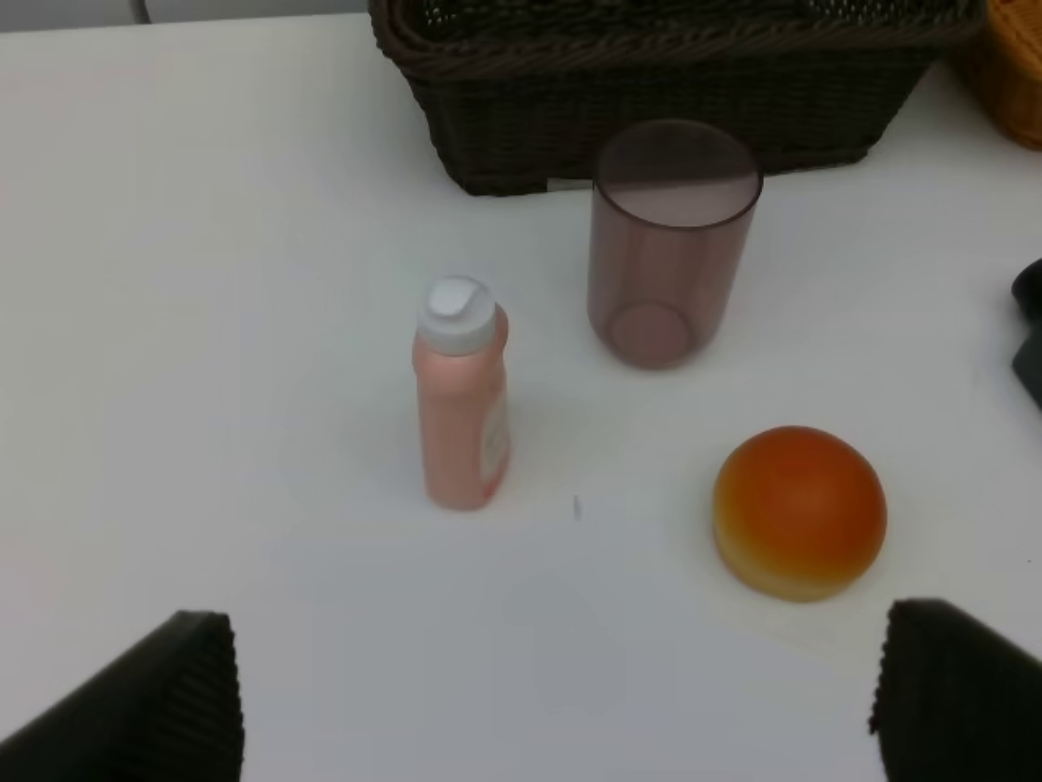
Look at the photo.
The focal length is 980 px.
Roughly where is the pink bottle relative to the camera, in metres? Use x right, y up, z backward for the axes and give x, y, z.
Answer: (-0.023, 0.022, -0.332)
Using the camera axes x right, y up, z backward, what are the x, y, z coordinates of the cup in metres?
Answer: (0.063, 0.089, -0.417)
